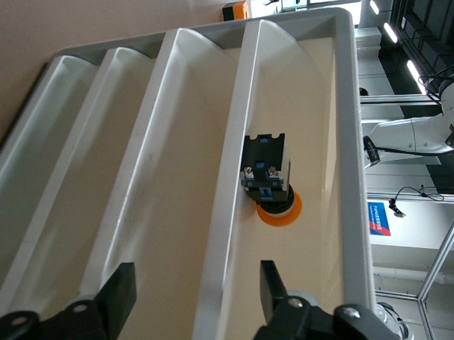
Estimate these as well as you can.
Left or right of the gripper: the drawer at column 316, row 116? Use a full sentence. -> The lateral correction needed for the drawer at column 316, row 116 is to the right.
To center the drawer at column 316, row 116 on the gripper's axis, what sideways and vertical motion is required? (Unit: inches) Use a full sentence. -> To center the drawer at column 316, row 116 on the tool axis, the gripper moves 3.7 inches right and 3.8 inches up.
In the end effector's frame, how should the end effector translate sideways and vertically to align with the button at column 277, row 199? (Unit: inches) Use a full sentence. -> The sideways and vertical offset from the gripper's axis to the button at column 277, row 199 is 2.0 inches right and 1.4 inches up.
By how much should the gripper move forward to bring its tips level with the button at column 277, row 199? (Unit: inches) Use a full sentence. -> Only counting the approach direction, the button at column 277, row 199 is forward of the fingertip plane by 1.3 inches.
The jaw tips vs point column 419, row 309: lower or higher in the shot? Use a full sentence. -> The jaw tips are higher in the shot.
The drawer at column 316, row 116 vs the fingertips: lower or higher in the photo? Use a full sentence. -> In the photo, the drawer at column 316, row 116 appears higher than the fingertips.
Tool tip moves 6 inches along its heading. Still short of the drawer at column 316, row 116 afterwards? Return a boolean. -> False
